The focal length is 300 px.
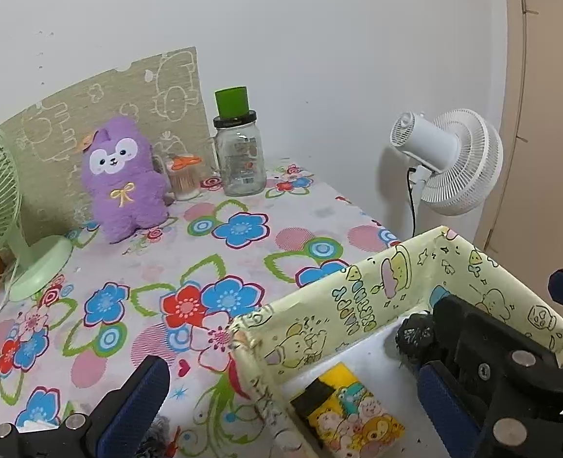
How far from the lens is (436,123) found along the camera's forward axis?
0.681m

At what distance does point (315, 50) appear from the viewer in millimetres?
575

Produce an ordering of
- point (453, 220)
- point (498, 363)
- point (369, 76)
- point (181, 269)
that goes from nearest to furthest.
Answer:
point (498, 363), point (181, 269), point (369, 76), point (453, 220)

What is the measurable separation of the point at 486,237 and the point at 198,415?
51.63 inches

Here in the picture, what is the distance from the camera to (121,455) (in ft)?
0.194

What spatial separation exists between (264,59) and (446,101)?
59.0 centimetres

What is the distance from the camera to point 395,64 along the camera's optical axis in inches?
25.91

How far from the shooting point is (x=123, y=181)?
434 millimetres

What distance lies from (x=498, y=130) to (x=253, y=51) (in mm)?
955

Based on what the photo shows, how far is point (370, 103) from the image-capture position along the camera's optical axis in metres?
0.691

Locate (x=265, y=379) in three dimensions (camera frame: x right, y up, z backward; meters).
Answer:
(-0.008, -0.075, -0.137)

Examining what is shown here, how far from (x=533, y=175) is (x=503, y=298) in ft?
3.255

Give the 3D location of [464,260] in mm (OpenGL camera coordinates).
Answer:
(146, -20, -207)

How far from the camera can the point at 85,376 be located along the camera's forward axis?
0.239m

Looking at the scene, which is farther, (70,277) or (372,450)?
(70,277)

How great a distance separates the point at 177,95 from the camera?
1.694ft

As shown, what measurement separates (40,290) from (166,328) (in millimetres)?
294

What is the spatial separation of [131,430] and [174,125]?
22.42 inches

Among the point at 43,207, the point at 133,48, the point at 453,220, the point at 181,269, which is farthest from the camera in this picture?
the point at 453,220

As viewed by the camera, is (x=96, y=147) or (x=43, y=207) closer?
(x=96, y=147)

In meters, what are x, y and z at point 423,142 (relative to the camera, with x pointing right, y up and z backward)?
(0.311, 0.201, -0.597)

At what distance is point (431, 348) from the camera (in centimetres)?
18.8

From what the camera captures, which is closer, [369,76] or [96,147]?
[96,147]
